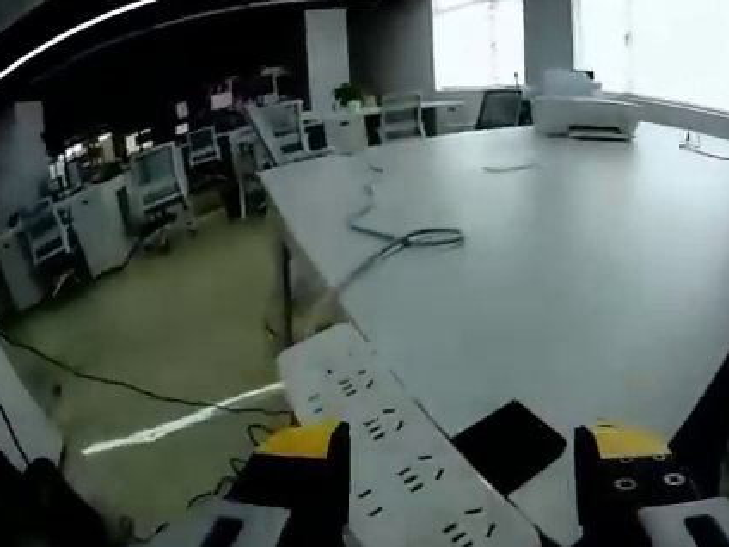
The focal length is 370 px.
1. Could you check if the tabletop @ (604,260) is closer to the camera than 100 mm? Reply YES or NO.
NO
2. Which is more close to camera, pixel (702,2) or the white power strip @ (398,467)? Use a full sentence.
Between pixel (702,2) and the white power strip @ (398,467), the lens is nearest to the white power strip @ (398,467).
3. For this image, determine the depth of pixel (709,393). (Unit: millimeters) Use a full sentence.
The camera is separated from pixel (709,393) by 160 mm.
